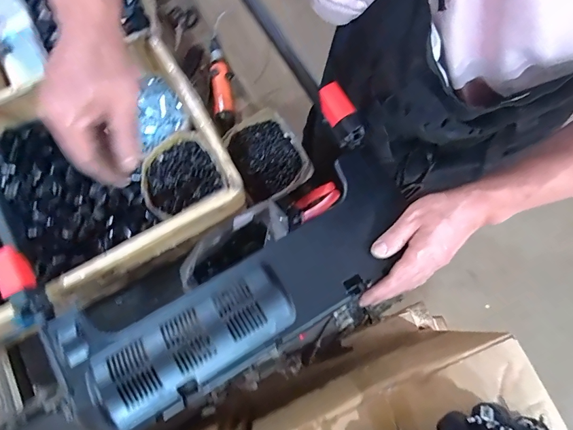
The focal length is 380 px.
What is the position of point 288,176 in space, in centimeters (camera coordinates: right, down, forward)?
(0.3, -7.3, 72.8)

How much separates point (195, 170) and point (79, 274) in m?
0.266

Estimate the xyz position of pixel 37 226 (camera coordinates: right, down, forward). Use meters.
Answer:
(-0.432, 0.019, 0.641)

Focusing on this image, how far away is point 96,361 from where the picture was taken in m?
0.441

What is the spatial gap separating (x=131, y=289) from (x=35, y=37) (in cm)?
55.7

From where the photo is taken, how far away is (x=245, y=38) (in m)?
1.173

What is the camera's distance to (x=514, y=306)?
152.1 cm

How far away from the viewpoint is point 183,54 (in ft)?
2.916

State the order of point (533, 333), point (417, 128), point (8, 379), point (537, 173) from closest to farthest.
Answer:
point (537, 173)
point (417, 128)
point (8, 379)
point (533, 333)

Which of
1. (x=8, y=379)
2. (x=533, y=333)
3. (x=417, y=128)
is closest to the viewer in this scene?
(x=417, y=128)

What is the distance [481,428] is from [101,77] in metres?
0.497

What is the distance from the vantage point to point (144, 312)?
0.698 m

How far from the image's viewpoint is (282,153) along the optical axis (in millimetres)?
736

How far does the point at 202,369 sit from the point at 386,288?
0.786 feet

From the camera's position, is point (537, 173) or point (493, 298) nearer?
point (537, 173)

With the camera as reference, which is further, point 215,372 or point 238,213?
point 238,213

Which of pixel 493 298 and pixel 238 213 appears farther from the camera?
pixel 493 298

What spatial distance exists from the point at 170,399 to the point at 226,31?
1020 millimetres

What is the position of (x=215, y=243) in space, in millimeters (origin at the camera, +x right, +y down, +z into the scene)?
(-124, 50, 658)

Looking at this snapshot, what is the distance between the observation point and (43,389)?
47.6 centimetres

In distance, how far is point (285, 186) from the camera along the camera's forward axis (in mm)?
724

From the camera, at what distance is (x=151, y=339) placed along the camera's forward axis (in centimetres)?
45.1

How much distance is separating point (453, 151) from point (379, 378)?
0.357 meters
